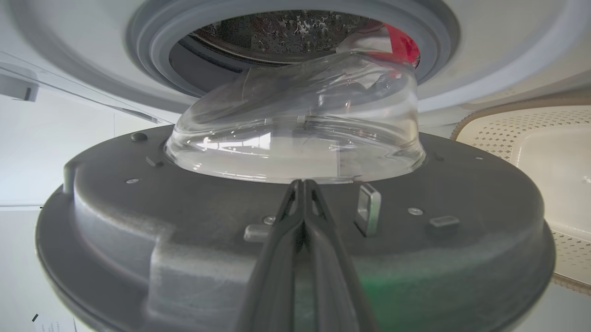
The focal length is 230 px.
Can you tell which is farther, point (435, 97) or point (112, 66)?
point (435, 97)

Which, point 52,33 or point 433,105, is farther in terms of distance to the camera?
point 433,105

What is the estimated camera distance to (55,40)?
0.18m

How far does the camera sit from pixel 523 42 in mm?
160

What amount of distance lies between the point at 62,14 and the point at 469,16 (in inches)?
11.65

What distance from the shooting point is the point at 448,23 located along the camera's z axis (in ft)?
0.52

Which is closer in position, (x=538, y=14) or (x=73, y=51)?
(x=538, y=14)

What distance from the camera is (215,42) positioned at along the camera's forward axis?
346mm

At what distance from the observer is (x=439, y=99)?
0.31 meters

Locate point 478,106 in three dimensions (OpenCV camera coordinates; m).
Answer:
(0.255, -0.107, 0.306)

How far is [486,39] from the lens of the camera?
171mm

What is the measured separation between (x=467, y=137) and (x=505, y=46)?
25.8cm

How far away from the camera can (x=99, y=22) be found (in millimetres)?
172

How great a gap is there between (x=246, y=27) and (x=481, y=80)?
1.116 feet

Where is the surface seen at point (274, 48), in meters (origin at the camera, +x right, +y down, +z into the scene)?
(-0.036, -0.234, 0.389)

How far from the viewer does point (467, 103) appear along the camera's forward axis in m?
0.30

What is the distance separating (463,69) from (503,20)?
89 millimetres

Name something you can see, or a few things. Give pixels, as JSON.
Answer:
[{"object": "glass bowl", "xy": [295, 134]}]
